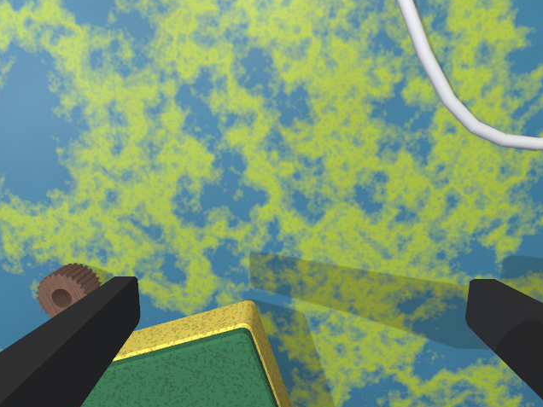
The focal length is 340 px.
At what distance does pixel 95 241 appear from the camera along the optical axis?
0.153 meters

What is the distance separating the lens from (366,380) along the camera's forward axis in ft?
0.537

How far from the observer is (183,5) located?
0.431 ft

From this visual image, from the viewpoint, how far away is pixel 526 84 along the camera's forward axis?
133 millimetres

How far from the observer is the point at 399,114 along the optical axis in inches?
5.40

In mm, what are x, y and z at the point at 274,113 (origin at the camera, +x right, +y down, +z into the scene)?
(1, -37, 139)

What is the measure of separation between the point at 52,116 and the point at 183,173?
0.061 metres

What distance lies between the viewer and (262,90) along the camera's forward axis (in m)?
0.137

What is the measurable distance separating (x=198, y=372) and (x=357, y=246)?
0.084 metres

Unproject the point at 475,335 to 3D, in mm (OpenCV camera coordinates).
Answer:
(94, 61, 157)

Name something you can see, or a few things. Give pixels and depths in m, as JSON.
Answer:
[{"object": "gear", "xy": [68, 281], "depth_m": 0.145}, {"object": "sponge", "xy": [191, 382], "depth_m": 0.134}]

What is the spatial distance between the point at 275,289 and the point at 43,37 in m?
0.144

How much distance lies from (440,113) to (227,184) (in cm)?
9.2

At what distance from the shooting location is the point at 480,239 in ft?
0.482

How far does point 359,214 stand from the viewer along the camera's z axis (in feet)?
0.481
